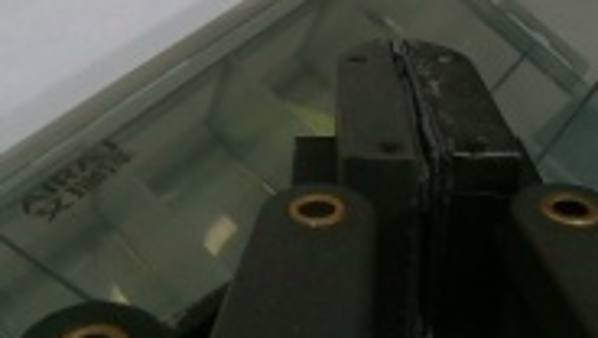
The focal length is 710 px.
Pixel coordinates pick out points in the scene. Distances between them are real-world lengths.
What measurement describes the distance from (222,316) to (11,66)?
8.19 inches

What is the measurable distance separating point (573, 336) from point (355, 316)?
0.061ft

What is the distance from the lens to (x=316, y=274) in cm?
6.7

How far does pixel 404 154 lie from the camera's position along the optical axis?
8.4 centimetres

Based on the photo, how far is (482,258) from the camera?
0.084 metres

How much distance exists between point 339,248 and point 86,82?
0.645 feet

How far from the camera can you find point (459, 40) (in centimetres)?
25.4

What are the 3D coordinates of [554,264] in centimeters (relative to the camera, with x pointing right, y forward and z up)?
(2.4, 6.7, -0.9)

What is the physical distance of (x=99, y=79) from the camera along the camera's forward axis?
0.815 feet

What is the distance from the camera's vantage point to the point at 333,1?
25.1 cm

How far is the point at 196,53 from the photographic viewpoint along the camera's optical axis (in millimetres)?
227

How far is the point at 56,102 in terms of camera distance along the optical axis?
24.1 centimetres

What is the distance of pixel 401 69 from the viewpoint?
0.364 feet

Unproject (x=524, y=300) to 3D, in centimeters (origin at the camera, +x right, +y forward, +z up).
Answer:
(2.4, 7.6, -1.4)

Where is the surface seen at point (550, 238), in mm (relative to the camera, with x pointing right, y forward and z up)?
(25, 71, -7)
